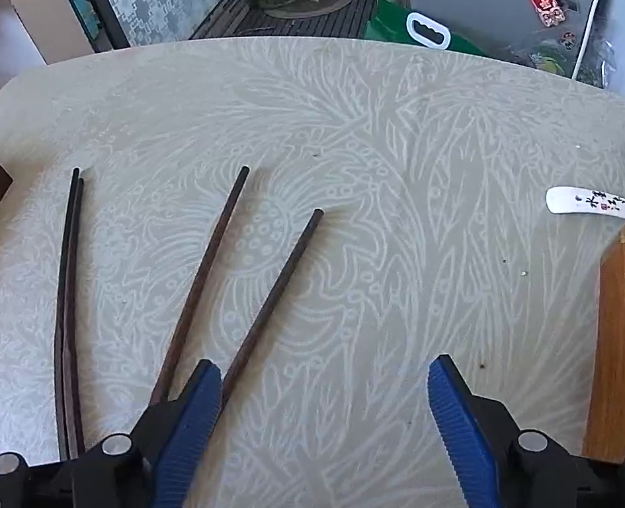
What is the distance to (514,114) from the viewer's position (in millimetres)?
236

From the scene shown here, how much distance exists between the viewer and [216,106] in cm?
27.9

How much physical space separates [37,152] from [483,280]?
369 millimetres

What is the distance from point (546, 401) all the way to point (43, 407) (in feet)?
0.846

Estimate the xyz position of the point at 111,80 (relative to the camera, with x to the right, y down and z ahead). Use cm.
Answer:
(-19.7, -16.9, 33.5)

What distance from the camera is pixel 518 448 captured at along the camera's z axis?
7.0 cm

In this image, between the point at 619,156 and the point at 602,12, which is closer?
the point at 619,156

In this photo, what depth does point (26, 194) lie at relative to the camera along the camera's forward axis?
273 mm

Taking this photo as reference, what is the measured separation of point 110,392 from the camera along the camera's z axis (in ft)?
0.594

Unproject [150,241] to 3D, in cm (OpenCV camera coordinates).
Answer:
(-9.5, -0.7, 22.4)

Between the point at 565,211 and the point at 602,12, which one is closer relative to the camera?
the point at 565,211

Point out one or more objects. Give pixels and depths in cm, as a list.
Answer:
- white spoon (616, 205): 18.1 cm
- table (325, 127): 25.0 cm

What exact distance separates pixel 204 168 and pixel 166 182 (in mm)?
27

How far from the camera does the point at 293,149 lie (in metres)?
0.243

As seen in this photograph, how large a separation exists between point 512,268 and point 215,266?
5.99 inches

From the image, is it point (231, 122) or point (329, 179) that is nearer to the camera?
point (329, 179)

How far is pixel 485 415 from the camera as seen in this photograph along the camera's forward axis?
82 mm

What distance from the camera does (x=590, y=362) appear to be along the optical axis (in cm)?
15.3
